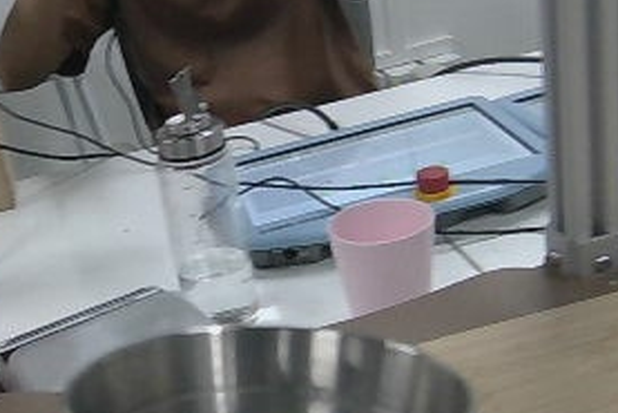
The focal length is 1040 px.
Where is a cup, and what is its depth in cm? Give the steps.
Location: (382, 239)
Edges: (337, 265), (432, 238)
Span in pixels = sqrt((432 - 337)^2 + (265 - 238)^2) = 99 px
Actual span ≈ 6.7 cm
Depth = focal length * actual span / span in pixels = 1040 * 6.7 / 99 = 70.4 cm
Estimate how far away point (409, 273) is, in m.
0.716
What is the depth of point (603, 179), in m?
0.544
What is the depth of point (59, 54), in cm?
147.9
